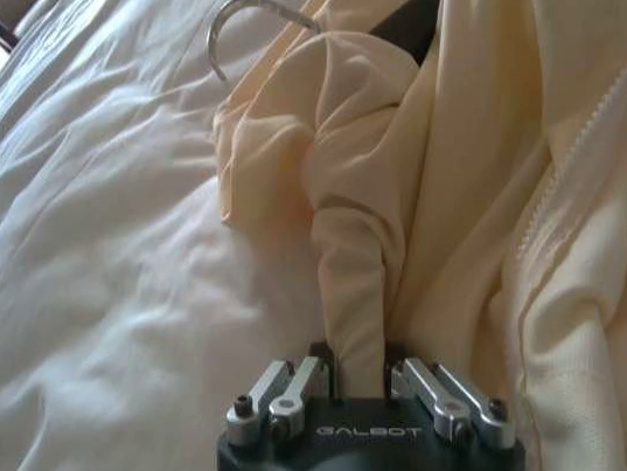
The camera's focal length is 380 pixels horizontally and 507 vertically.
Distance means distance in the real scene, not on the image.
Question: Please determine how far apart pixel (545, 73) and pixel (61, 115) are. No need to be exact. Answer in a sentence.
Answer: I'd say 615 mm.

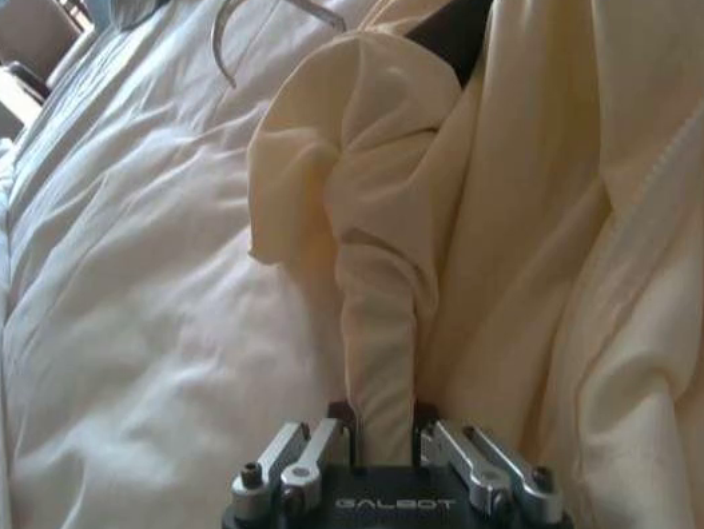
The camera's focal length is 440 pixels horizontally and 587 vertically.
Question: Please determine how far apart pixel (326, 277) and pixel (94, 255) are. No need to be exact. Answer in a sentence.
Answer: I'd say 292 mm.

